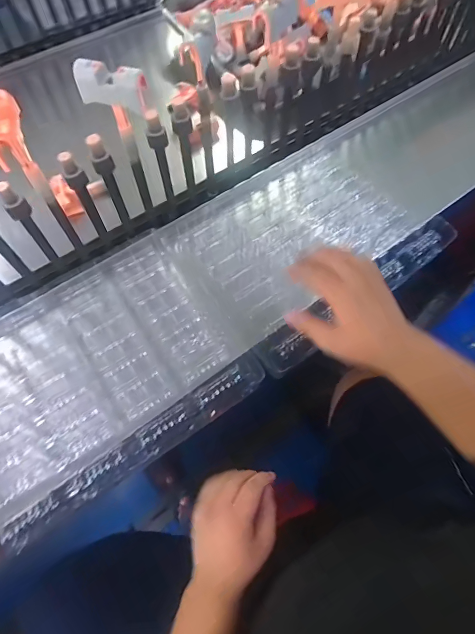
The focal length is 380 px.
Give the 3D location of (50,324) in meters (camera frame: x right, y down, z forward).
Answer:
(-0.265, 0.011, 0.539)

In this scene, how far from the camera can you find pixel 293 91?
1.903 feet

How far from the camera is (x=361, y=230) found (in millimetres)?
589

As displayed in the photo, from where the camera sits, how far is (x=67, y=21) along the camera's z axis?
83.4 cm

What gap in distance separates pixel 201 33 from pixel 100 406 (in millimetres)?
443

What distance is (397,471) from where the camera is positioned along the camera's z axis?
2.056 feet

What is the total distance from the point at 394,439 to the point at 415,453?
35mm

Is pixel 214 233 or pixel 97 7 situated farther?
pixel 97 7

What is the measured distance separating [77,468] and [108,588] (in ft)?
0.946

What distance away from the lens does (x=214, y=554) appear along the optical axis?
39.8 cm

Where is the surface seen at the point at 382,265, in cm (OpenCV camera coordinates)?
(21.1, -7.5, 55.0)

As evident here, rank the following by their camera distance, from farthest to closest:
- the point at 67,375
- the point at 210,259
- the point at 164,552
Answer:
the point at 164,552 > the point at 210,259 > the point at 67,375

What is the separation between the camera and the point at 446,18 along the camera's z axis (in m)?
0.652

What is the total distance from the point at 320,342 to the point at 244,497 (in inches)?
7.54

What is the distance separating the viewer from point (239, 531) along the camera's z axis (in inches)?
15.74

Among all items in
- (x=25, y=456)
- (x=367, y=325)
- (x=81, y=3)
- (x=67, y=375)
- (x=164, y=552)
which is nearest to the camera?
(x=367, y=325)

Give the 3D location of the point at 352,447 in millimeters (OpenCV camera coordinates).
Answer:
(203, 230, 670)

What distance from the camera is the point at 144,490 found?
1191mm

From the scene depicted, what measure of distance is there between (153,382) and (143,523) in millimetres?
883

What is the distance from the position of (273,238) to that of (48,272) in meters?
0.324

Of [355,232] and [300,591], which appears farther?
[355,232]

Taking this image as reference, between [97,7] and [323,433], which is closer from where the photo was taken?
[323,433]

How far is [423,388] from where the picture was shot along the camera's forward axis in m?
0.403
